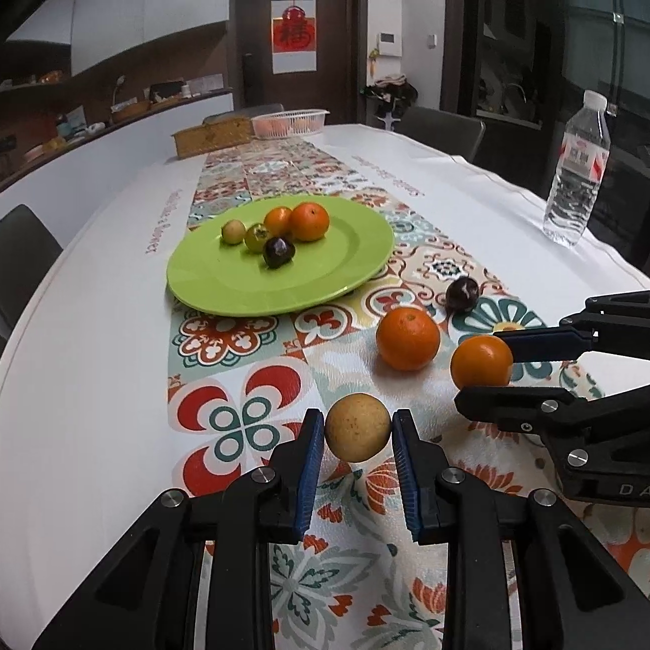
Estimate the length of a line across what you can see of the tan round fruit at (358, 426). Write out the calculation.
True span ≈ 2.9 cm
Endpoints: (358, 393), (358, 462)
Span in pixels = 462 - 393 = 69 px
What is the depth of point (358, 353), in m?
0.203
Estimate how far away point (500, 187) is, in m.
0.487
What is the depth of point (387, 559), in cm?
11.6
